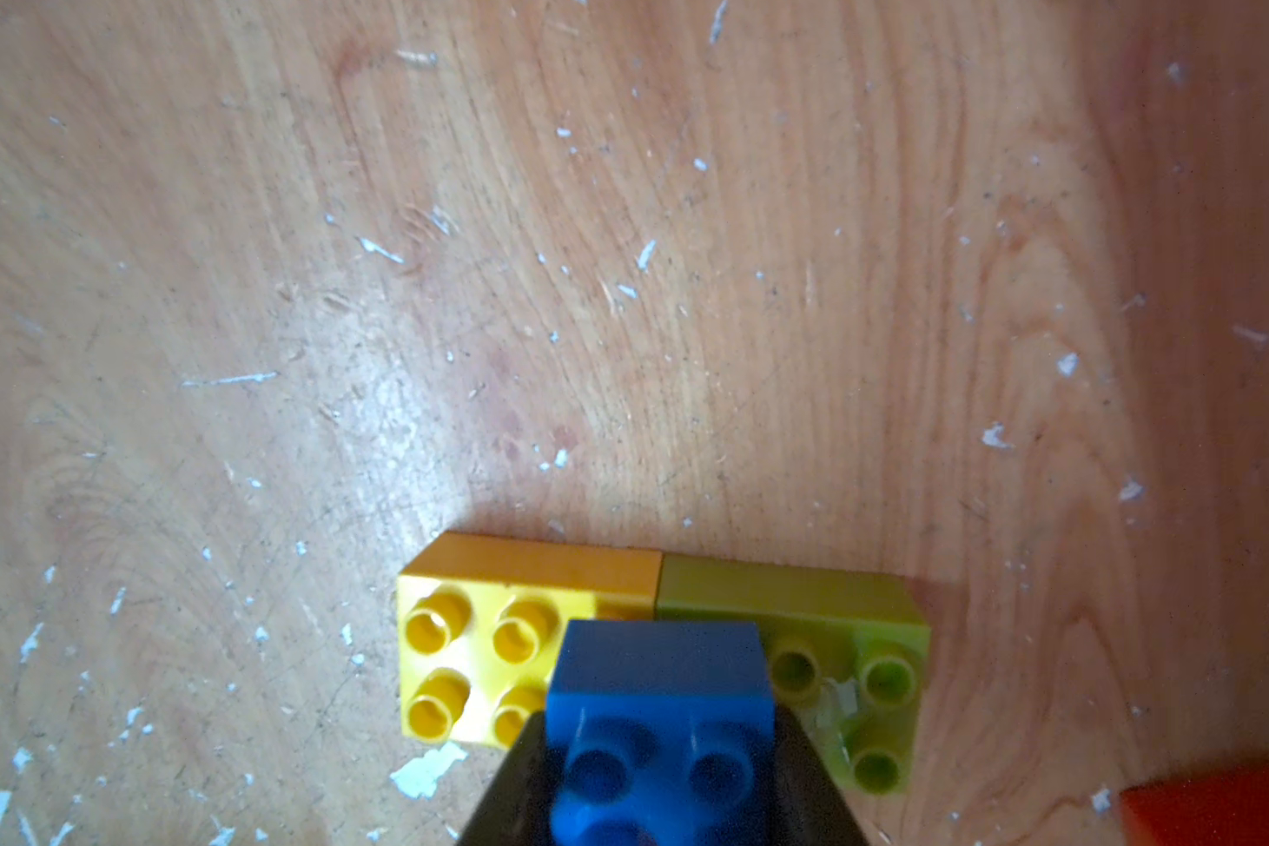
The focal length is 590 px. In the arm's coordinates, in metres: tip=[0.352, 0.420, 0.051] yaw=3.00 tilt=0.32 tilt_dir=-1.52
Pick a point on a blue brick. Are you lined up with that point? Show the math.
Blue brick: at (658, 703)
Spot straight below the gripper: (667, 746)
Offset right in the picture ~ 0.000 m
Offset up in the picture ~ 0.017 m
Picture right, in the arm's axes = (cos(yaw), sin(yaw)) = (cos(3.00), sin(3.00)) = (-0.990, 0.141)
Picture up, in the arm's axes = (-sin(yaw), cos(yaw)) = (-0.141, -0.990)
Move = offset right * picture right + offset up * picture up = 0.000 * (-0.990, 0.141) + 0.017 * (-0.141, -0.990) = (-0.002, -0.017) m
Goal = tip + move = (0.352, 0.420) + (-0.002, -0.017) = (0.350, 0.403) m
Length of the move = sqrt((-0.002)**2 + (-0.017)**2) = 0.017 m
Lined up (within 0.02 m)? 0.017 < 0.02, so yes
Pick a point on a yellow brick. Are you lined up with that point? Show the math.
Yellow brick: at (491, 598)
Spot straight below the gripper: (667, 746)
Offset right in the picture ~ -0.034 m
Offset up in the picture ~ 0.016 m
Picture right, in the arm's axes = (cos(yaw), sin(yaw)) = (cos(3.00), sin(3.00)) = (-0.990, 0.141)
Picture up, in the arm's axes = (-sin(yaw), cos(yaw)) = (-0.141, -0.990)
Move = offset right * picture right + offset up * picture up = -0.034 * (-0.990, 0.141) + 0.016 * (-0.141, -0.990) = (0.031, -0.021) m
Goal = tip + move = (0.352, 0.420) + (0.031, -0.021) = (0.383, 0.399) m
Length of the move = sqrt(0.031**2 + (-0.021)**2) = 0.037 m
Lined up (within 0.02 m)? 0.037 >= 0.02, so no
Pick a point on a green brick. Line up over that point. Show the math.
Green brick: at (844, 627)
Spot straight below the gripper: (667, 746)
Offset right in the picture ~ 0.031 m
Offset up in the picture ~ 0.014 m
Picture right, in the arm's axes = (cos(yaw), sin(yaw)) = (cos(3.00), sin(3.00)) = (-0.990, 0.141)
Picture up, in the arm's axes = (-sin(yaw), cos(yaw)) = (-0.141, -0.990)
Move = offset right * picture right + offset up * picture up = 0.031 * (-0.990, 0.141) + 0.014 * (-0.141, -0.990) = (-0.033, -0.009) m
Goal = tip + move = (0.352, 0.420) + (-0.033, -0.009) = (0.319, 0.411) m
Length of the move = sqrt((-0.033)**2 + (-0.009)**2) = 0.034 m
Lined up before moving (within 0.02 m)? 0.034 >= 0.02, so no
